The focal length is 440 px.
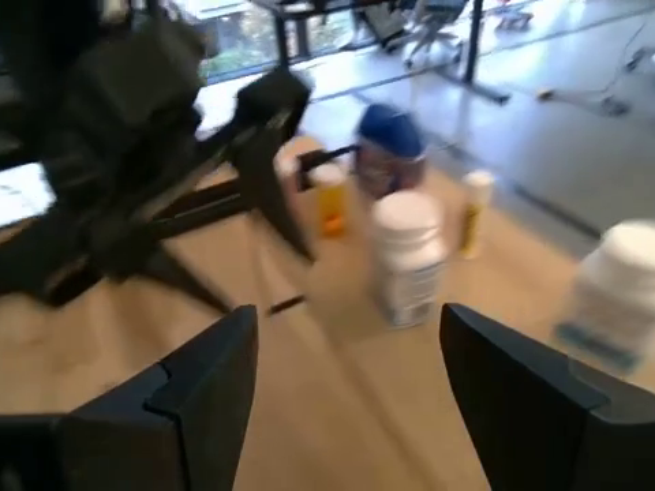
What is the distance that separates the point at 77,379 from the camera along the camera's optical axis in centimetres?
46.6

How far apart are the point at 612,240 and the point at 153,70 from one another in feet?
0.82

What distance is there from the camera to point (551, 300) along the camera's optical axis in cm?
32.0

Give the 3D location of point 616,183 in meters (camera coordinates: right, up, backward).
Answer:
(1.366, 0.294, -2.114)

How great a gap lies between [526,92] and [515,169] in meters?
1.01

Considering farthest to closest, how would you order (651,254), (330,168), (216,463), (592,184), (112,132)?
1. (592,184)
2. (330,168)
3. (651,254)
4. (112,132)
5. (216,463)

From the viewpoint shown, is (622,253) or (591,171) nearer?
(622,253)

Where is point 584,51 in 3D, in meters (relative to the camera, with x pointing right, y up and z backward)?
(1.984, 1.502, -3.433)

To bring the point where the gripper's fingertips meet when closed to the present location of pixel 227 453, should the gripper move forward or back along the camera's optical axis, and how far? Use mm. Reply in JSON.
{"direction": "back", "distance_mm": 30}

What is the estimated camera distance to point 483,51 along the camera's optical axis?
3.62m

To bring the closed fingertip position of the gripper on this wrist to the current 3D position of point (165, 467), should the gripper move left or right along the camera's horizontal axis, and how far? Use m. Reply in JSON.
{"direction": "left", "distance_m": 0.028}

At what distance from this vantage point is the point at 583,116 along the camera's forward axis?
2646 millimetres

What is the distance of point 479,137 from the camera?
2551 millimetres

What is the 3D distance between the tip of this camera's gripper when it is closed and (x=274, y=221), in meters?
0.16

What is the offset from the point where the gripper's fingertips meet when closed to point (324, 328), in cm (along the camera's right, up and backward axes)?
(-1.0, -4.1, -20.7)

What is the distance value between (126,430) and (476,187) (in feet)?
0.98

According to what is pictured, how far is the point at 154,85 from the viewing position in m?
0.20

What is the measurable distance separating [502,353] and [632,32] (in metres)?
4.72

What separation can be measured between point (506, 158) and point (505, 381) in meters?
2.50

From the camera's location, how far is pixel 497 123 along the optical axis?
2663 mm

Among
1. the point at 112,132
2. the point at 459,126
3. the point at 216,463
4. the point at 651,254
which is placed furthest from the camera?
the point at 459,126

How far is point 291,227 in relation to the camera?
26.2 centimetres

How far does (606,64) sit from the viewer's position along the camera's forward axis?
319.2 centimetres

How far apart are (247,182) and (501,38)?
4.24m

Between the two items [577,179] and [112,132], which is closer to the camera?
[112,132]

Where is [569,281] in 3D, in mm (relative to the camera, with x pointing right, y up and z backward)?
(180, -27, -332)

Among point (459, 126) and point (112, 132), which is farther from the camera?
point (459, 126)
